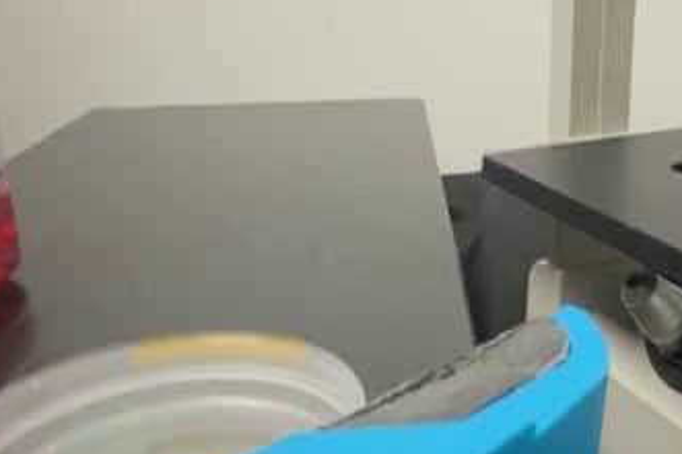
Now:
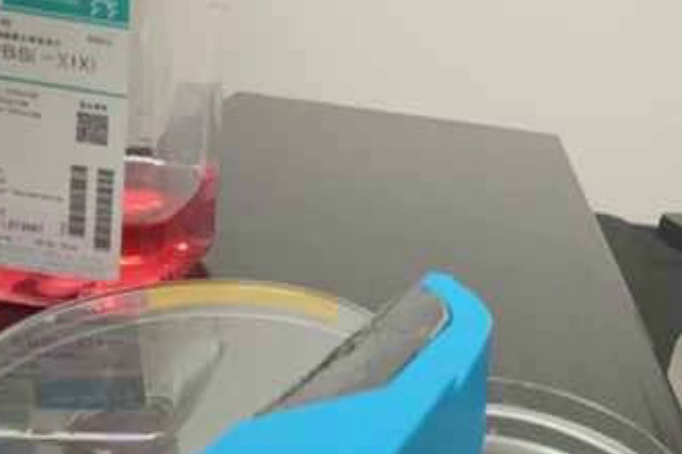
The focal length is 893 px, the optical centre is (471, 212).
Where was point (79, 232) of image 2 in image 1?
out of view
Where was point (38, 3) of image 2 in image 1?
out of view
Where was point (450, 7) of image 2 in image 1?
out of view
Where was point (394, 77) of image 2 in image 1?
[276, 64]
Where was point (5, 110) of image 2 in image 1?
out of view
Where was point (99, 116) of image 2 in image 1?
out of view
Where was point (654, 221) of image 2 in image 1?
hidden
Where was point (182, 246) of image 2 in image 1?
out of view
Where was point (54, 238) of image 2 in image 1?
out of view
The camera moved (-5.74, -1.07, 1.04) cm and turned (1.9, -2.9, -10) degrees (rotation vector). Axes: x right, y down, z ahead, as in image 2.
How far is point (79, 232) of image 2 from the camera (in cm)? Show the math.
Same point in image 1: out of view, so can't triangulate
Depth by eye ≈ 27.4 cm
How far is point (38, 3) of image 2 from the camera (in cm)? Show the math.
Same point in image 1: out of view, so can't triangulate
Depth by eye ≈ 25.3 cm
